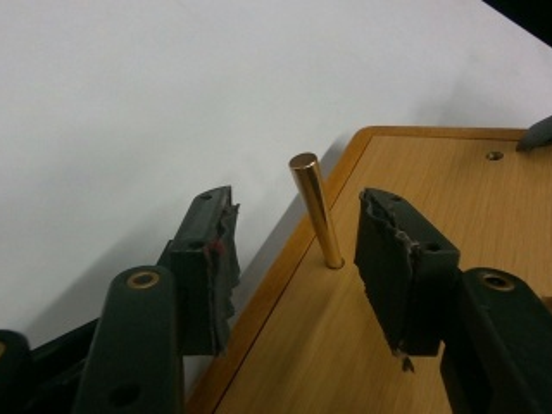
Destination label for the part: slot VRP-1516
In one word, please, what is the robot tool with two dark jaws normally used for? Gripping
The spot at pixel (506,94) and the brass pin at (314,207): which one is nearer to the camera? The brass pin at (314,207)
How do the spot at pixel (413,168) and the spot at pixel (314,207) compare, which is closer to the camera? The spot at pixel (314,207)
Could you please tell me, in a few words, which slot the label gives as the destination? Slot VRP-1516
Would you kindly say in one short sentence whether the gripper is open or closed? The gripper is open.
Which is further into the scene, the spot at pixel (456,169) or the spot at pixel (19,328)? The spot at pixel (456,169)
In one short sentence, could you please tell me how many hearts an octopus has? An octopus has three hearts.
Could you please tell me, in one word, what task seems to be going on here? Grasping
